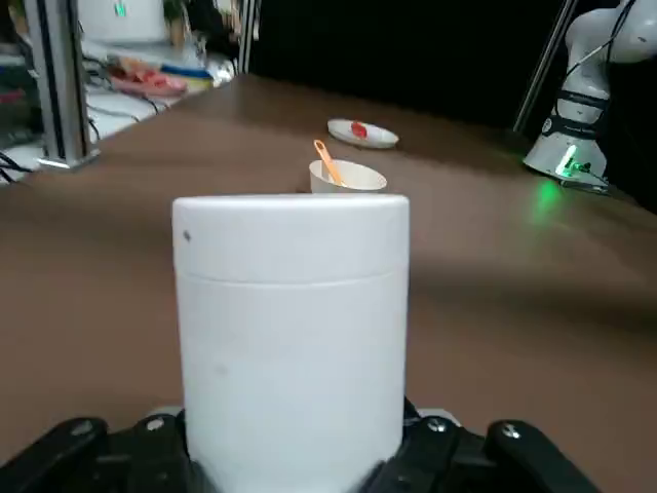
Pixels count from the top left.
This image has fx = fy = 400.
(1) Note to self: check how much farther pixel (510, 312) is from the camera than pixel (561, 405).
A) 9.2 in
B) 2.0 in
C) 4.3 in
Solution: C) 4.3 in
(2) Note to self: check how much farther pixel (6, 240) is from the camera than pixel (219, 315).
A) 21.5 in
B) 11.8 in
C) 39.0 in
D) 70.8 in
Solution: B) 11.8 in
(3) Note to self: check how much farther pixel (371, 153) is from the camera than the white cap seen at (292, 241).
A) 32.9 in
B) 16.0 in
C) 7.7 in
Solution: A) 32.9 in
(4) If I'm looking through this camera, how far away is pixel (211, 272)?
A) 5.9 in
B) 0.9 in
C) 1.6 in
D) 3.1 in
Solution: D) 3.1 in
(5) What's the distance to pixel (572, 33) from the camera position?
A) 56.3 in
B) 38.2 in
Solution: B) 38.2 in
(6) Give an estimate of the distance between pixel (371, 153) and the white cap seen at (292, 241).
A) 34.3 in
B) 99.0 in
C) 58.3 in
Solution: A) 34.3 in
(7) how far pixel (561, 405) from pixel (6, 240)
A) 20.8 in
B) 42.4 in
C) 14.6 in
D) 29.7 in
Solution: A) 20.8 in
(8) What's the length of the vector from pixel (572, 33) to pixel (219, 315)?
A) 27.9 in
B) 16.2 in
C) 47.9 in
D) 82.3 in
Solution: C) 47.9 in
